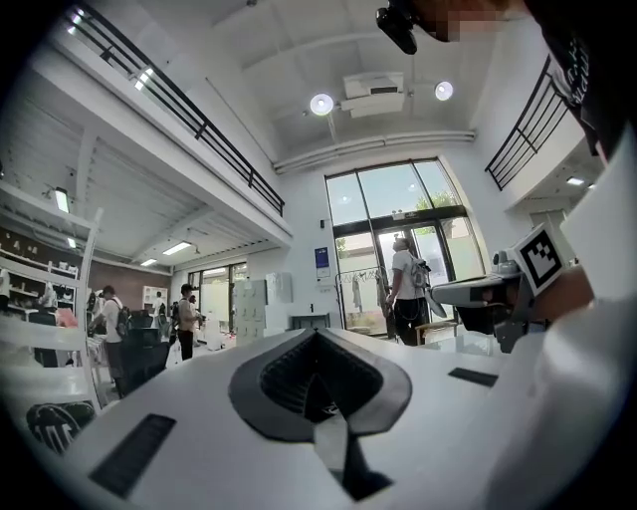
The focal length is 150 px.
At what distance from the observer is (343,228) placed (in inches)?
135.18

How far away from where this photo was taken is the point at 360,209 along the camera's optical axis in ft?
11.341

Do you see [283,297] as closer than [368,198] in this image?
Yes

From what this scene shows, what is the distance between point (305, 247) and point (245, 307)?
6.182 ft

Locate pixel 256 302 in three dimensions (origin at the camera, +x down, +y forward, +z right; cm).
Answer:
(97.6, 296.5, -119.3)

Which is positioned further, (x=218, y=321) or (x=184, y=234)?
(x=218, y=321)

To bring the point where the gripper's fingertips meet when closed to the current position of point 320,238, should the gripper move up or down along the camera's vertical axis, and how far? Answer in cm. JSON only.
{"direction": "up", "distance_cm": 44.8}

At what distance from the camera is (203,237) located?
2962 mm

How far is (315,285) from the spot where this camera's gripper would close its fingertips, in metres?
3.057

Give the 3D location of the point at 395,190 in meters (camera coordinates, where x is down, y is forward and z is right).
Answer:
(-1.656, 3.327, 2.091)

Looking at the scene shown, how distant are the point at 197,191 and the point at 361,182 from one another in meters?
3.667

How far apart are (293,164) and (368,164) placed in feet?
6.893

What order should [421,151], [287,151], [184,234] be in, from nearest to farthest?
[184,234] → [421,151] → [287,151]

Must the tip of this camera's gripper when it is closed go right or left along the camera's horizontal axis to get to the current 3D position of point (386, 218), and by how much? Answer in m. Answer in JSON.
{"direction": "right", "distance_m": 1.697}

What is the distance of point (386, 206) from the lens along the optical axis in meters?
3.298

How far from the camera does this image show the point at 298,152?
13.430 feet

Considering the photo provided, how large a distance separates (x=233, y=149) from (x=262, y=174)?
1.157 m

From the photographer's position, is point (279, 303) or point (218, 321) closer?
point (279, 303)

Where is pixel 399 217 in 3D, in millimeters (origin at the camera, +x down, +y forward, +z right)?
(-888, 3110, 1997)

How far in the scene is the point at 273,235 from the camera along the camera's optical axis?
9.135 ft

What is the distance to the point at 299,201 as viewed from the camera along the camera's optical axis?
3.761m

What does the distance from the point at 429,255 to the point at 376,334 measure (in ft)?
6.697

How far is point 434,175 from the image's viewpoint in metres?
3.099

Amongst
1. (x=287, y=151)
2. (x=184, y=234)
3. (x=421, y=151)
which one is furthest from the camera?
(x=287, y=151)

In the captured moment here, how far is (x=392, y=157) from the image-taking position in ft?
11.113

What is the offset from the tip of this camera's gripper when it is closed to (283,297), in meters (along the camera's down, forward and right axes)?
(0.775, 2.793, -0.605)

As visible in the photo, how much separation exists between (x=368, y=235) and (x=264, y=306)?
2.753 meters
